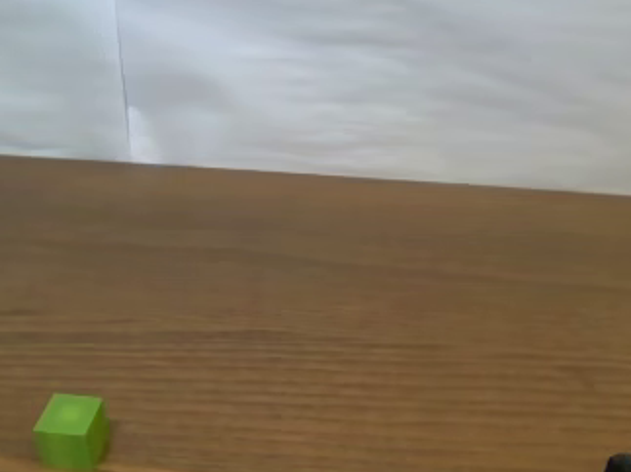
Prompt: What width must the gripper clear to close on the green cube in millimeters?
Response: 35 mm.

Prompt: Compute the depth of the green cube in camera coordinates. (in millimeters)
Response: 308 mm.

